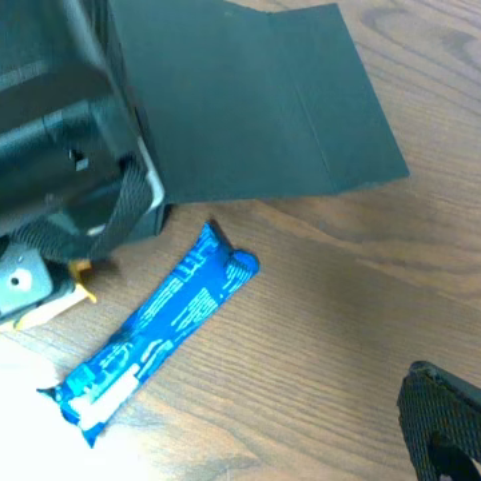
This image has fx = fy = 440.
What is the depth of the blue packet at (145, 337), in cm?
31.8
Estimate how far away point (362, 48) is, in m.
0.44
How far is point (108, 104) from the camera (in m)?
0.11
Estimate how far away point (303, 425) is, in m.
0.34
